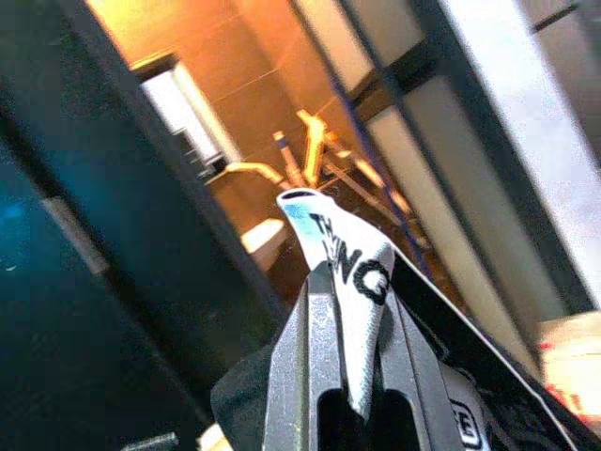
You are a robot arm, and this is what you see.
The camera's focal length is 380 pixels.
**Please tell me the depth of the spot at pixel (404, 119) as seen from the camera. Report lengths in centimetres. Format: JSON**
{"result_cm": 85.1}

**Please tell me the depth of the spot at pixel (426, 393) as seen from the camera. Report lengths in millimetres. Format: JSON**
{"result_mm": 66}

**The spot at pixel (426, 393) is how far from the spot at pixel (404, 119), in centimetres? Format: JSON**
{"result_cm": 85.0}

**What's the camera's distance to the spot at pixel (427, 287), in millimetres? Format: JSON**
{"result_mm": 106}

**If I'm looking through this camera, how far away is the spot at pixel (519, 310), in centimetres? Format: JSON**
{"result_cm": 90.4}

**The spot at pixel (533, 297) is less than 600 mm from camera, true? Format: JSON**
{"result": false}

